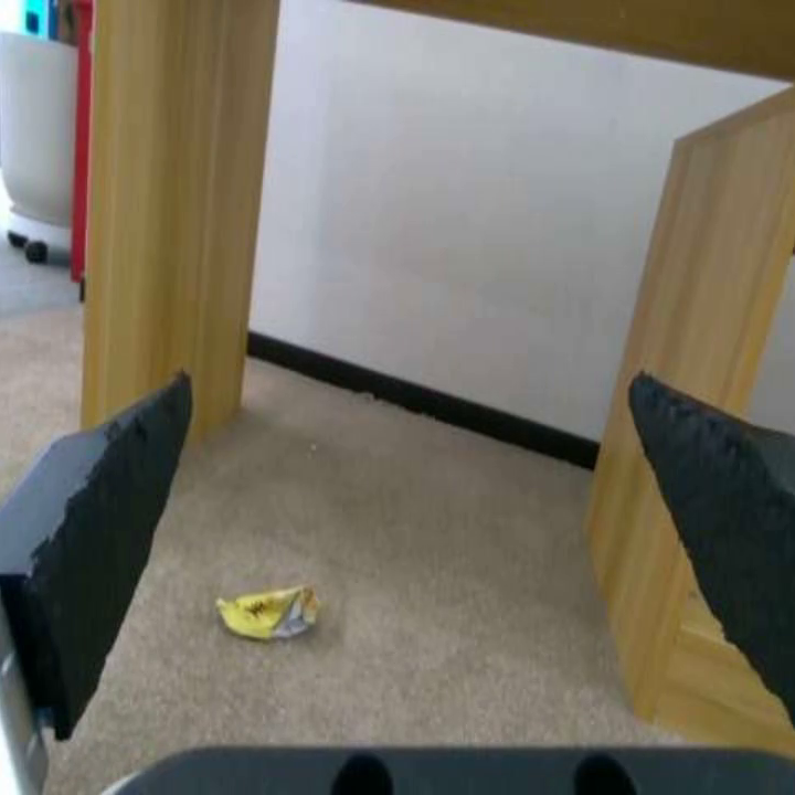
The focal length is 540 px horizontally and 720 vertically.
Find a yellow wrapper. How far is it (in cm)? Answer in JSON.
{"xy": [278, 614], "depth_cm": 60.0}
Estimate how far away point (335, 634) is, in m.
0.636
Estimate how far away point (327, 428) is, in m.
1.109
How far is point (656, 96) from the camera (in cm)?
108.6
